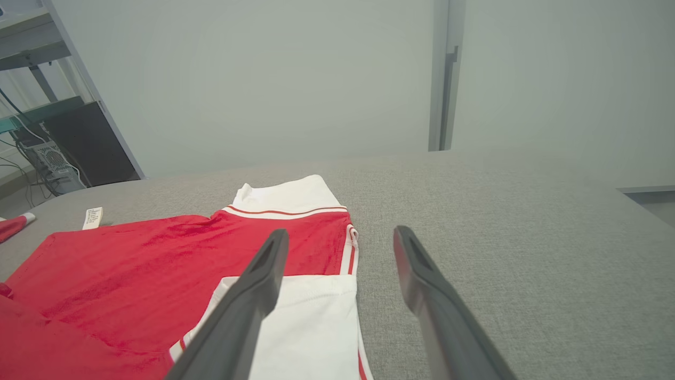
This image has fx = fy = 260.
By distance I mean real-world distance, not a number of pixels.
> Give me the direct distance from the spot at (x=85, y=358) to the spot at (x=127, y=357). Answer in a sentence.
The distance from the spot at (x=85, y=358) to the spot at (x=127, y=357) is 45 millimetres.
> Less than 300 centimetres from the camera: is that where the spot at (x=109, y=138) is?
yep
